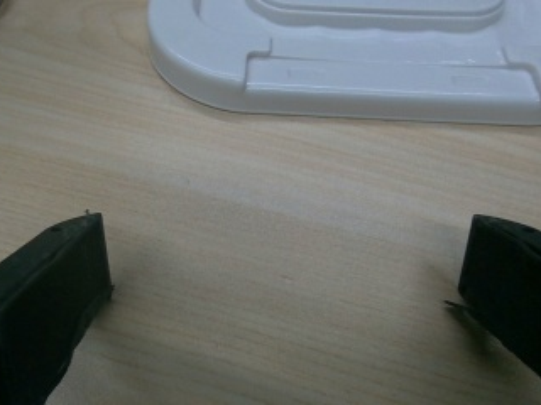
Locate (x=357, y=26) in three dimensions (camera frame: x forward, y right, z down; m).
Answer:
(0.134, 0.031, -0.064)

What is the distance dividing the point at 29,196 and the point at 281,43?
97mm

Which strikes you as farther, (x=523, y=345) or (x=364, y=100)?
(x=364, y=100)

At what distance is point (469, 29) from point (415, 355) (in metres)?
0.114

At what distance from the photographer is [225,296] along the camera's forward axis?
0.312 feet

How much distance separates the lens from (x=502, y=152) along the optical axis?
0.120 meters

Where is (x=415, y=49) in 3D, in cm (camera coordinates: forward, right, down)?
(13.2, 5.1, -5.4)

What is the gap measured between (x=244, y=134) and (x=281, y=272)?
0.155 feet

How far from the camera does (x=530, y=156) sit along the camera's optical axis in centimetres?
12.0

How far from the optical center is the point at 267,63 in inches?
4.73

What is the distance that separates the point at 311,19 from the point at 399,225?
81mm

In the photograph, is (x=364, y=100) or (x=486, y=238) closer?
(x=486, y=238)

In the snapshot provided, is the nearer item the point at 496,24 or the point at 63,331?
the point at 63,331

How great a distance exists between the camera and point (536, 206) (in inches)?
4.41

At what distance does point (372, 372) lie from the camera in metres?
0.089

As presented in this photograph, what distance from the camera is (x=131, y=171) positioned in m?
0.111

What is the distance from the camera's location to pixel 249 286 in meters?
0.097

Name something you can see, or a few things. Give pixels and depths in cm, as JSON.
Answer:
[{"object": "white lid", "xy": [391, 58], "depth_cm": 13.0}]
